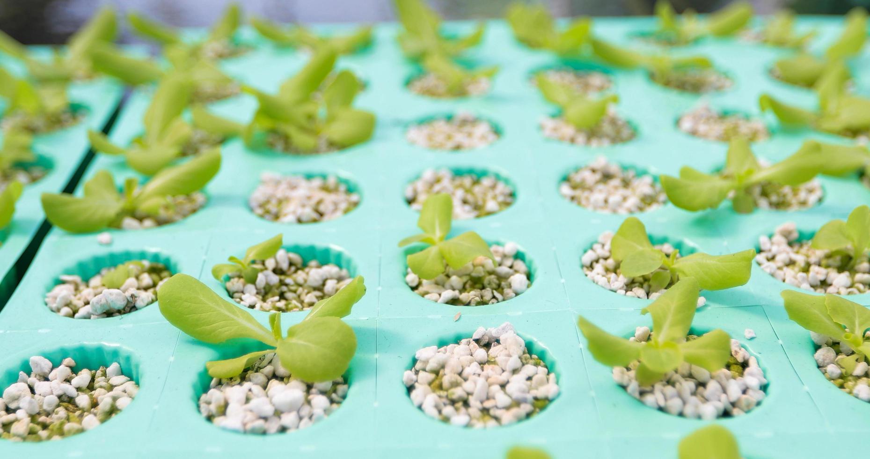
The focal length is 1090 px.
Distance, the circular planting hole at (698, 386) to the textured light green leaf at (207, 313)? Report lengths in cm. A rough figure will do. Number only.
15
Check whether the distance from the camera to the small green sprout at (293, 347) is below 23 cm. (yes/no)
No.
is the camera less than 10 cm away from the textured light green leaf at (207, 313)
(yes/no)
No.
Give me the range from the camera to the circular planting hole at (698, 386). Report lengths in cm. A rough figure will do. Number only.
33
Depth to the spot at pixel (65, 373), please. Report lengths in cm. A rough figure will do. Number only.
34
